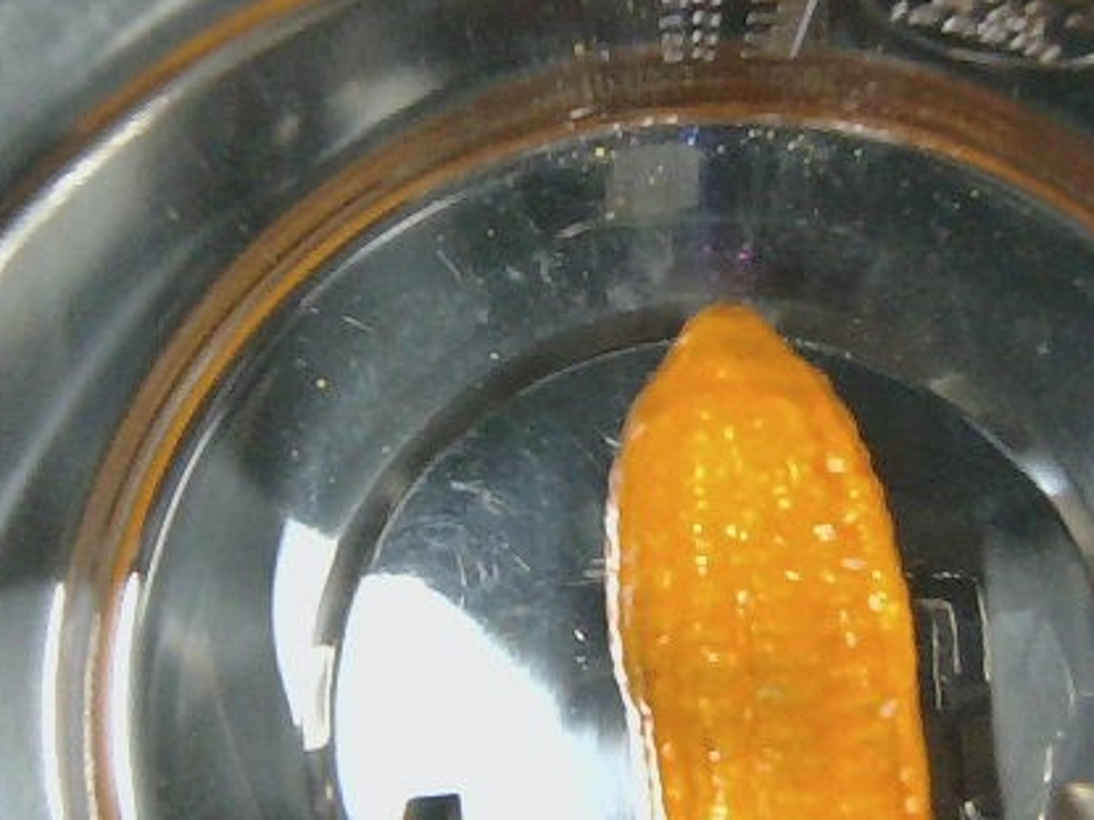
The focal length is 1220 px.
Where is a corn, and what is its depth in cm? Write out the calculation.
Position in the image: (757, 597)
Endpoints: (626, 694), (912, 659)
Apparent span = sqrt((912 - 626)**2 + (694 - 659)**2) = 288 px
Actual span ~ 3.7 cm
Depth = focal length * actual span / apparent span = 1220 * 3.7 / 288 = 15.7 cm
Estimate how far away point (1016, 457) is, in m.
0.20
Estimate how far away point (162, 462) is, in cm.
17.1
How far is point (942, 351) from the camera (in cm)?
19.3
